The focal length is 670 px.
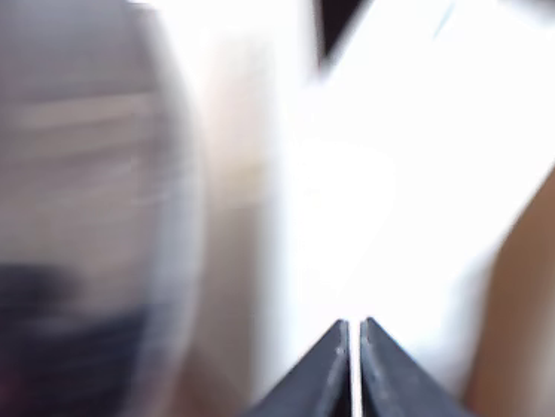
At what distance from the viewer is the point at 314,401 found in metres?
0.097

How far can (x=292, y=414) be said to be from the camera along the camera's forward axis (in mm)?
93

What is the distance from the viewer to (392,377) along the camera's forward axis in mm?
103

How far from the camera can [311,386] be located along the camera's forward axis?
0.102 m

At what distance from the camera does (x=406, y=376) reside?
0.103 metres
